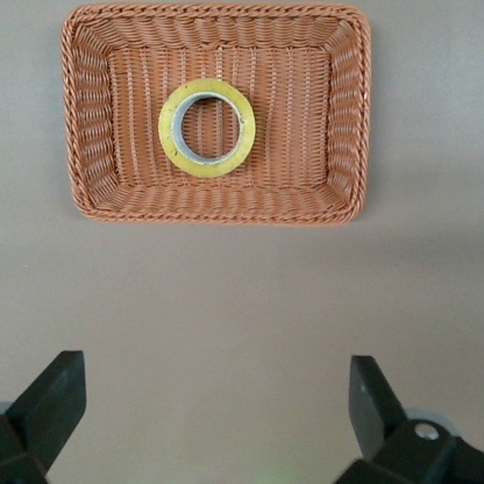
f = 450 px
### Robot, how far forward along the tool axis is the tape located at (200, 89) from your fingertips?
365 millimetres

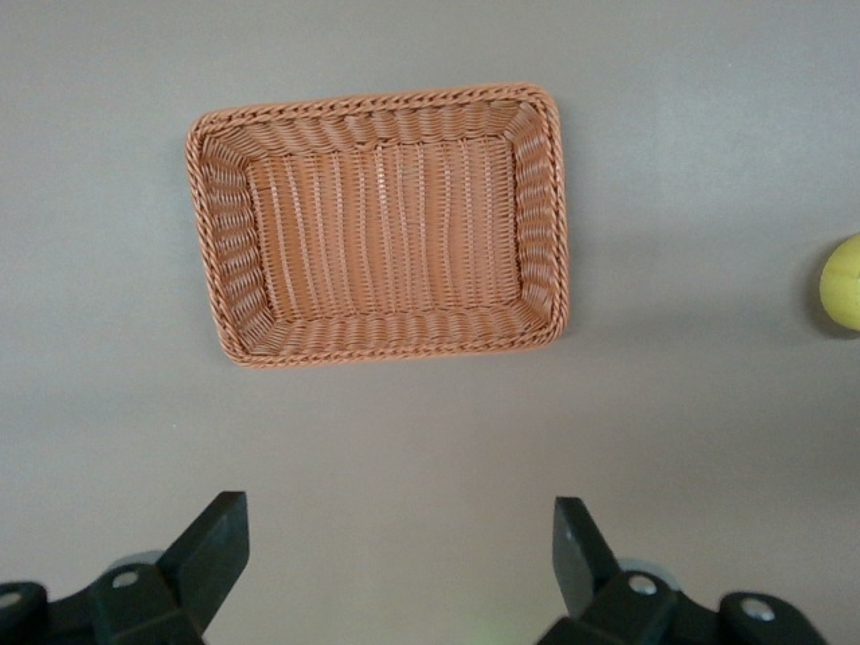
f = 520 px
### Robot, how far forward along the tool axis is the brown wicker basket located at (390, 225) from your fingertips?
394 millimetres

